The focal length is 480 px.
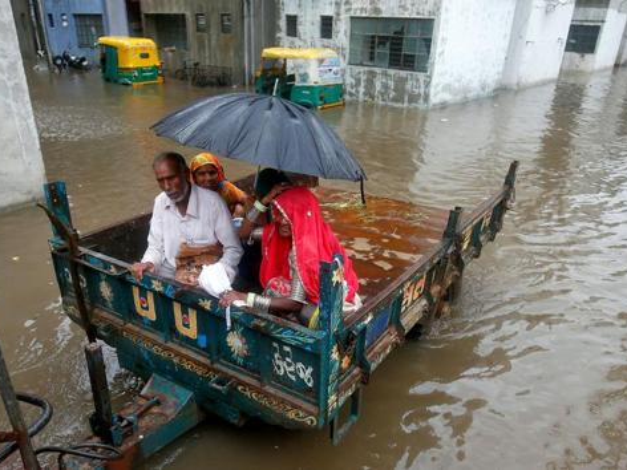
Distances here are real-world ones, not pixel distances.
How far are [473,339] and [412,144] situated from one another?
26.4 ft

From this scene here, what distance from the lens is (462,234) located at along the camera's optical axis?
159 inches

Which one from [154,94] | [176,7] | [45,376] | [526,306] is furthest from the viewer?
[176,7]

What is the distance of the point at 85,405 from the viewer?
365 cm

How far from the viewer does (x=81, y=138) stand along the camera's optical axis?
11288mm

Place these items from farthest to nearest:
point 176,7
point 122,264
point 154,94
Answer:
point 176,7 → point 154,94 → point 122,264

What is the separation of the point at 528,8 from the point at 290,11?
380 inches

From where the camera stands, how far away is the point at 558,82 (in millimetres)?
24770

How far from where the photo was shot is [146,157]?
1003cm

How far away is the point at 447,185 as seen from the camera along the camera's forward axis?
29.8 feet

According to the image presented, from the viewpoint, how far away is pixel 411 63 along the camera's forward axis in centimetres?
1602

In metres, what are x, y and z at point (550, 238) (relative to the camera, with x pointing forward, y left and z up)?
(6.87, -3.42, -0.05)

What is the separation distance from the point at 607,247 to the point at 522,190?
8.26ft

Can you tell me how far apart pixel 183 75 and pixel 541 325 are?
71.2 feet

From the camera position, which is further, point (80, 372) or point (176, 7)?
point (176, 7)

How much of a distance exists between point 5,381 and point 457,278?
12.4 ft

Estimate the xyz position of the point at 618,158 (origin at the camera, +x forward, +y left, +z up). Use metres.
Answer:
(11.00, -7.04, 1.76)

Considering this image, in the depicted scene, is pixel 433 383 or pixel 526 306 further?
pixel 526 306

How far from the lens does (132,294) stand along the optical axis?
3.09 meters

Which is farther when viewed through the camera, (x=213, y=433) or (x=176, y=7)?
(x=176, y=7)

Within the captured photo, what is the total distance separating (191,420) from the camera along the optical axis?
9.81ft

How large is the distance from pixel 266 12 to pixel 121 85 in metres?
6.80

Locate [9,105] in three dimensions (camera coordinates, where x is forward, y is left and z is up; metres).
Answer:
(6.46, 4.07, 1.74)
